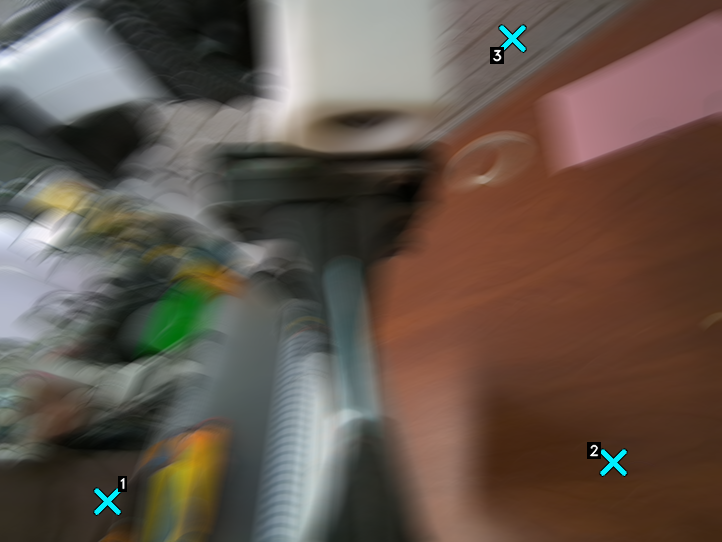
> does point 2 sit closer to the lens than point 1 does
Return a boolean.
True
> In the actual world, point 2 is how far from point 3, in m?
0.600 meters.
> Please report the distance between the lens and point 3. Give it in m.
0.523 meters.
